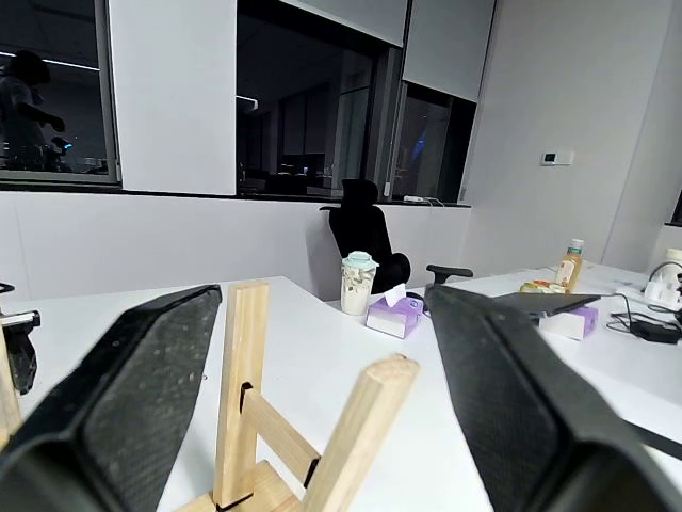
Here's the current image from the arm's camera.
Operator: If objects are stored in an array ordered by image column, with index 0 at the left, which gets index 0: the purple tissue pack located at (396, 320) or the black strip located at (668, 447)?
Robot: The purple tissue pack
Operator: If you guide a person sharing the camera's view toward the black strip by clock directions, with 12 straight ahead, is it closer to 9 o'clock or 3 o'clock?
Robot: 3 o'clock
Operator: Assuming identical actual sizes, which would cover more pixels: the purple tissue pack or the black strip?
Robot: The black strip
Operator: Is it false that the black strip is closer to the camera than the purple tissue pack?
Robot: No
